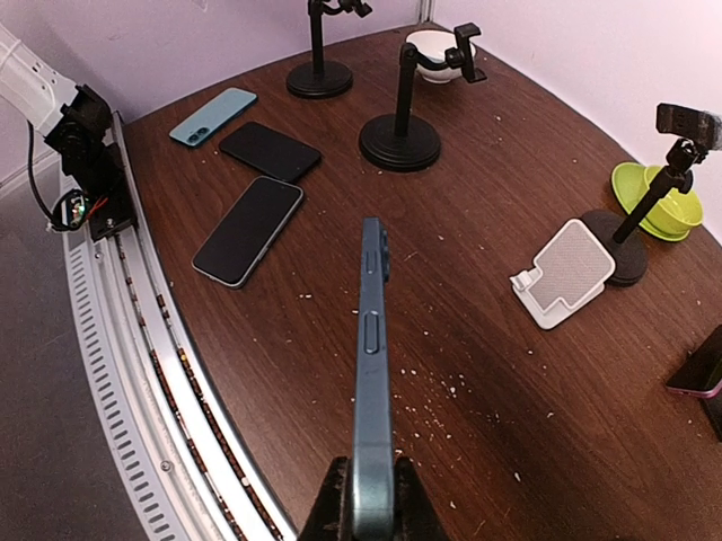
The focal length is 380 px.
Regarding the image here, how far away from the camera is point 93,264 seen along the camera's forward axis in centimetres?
39.5

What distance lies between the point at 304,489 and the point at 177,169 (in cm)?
43.7

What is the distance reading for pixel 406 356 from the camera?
1.160 feet

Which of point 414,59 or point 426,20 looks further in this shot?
point 426,20

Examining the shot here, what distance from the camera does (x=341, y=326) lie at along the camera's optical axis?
14.49 inches

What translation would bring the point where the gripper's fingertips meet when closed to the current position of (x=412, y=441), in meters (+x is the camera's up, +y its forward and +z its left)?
(-0.098, 0.219, -0.038)

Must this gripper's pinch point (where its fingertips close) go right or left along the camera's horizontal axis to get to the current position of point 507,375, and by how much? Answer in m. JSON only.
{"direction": "right", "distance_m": 0.134}

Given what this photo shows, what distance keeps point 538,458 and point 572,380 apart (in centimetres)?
8.8

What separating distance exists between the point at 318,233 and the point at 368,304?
323 mm

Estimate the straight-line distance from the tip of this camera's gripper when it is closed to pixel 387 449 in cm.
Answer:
3.2

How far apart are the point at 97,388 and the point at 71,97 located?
33.6 centimetres

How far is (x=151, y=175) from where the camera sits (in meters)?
0.48

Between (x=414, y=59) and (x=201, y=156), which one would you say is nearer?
(x=414, y=59)

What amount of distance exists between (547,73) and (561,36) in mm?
85

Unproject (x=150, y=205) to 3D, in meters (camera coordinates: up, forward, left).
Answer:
(0.082, 0.447, 0.285)

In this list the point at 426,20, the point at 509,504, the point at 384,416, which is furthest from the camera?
the point at 426,20

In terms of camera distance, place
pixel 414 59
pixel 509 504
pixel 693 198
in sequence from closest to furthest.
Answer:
pixel 509 504 < pixel 414 59 < pixel 693 198

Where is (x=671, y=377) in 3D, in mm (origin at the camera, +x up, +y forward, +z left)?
(-127, 333, -354)

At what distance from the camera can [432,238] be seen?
426 mm

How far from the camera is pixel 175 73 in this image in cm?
59.5

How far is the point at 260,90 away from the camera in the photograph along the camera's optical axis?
0.58 m

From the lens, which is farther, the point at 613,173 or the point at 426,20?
the point at 426,20

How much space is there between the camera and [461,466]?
298 millimetres

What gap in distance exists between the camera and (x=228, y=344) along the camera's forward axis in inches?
13.98

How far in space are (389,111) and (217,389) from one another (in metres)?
0.45

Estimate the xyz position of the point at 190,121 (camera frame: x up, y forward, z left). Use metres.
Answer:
(0.231, 0.530, 0.278)

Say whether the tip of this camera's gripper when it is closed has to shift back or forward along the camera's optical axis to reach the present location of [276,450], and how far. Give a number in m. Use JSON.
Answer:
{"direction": "forward", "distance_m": 0.211}
